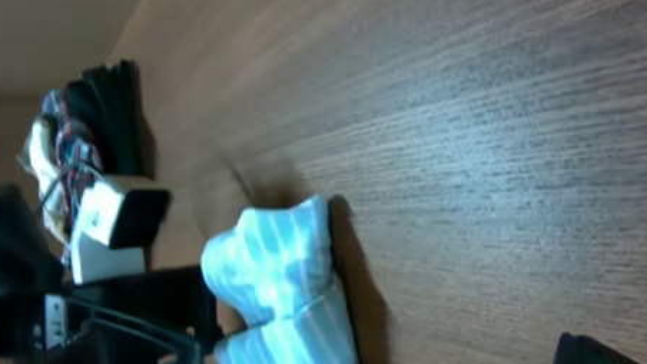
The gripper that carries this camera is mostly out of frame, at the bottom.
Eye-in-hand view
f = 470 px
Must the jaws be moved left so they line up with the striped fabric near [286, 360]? Yes.
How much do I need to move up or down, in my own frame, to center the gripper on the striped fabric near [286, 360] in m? Down by 0.104 m.
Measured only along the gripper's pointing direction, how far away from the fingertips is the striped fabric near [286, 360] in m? 0.102 m.
